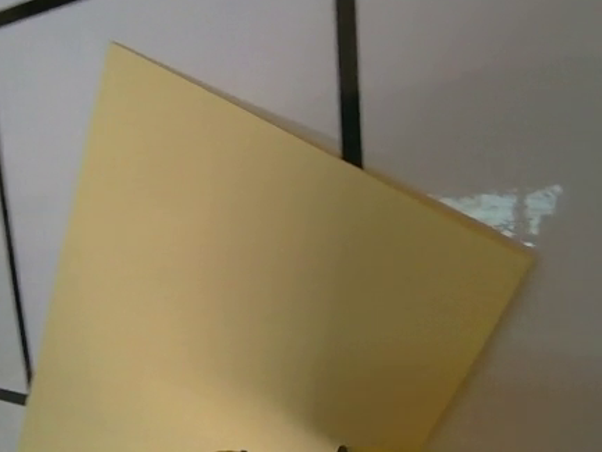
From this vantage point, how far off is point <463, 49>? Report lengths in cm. 8 centimeters.
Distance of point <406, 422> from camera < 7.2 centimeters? Nope.
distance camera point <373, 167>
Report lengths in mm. 93 millimeters.
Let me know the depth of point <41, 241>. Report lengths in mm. 137 millimeters.
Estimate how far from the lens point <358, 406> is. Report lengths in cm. 10 centimeters.
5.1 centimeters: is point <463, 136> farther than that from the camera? Yep.
